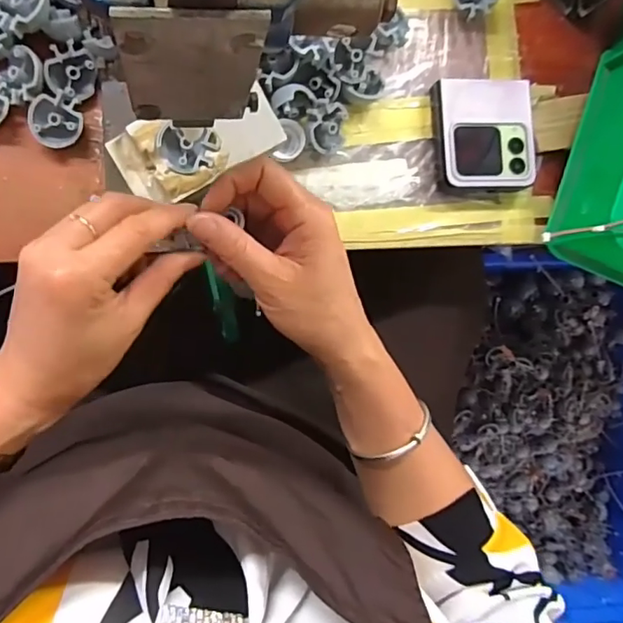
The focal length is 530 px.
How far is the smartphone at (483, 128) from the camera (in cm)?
42.2
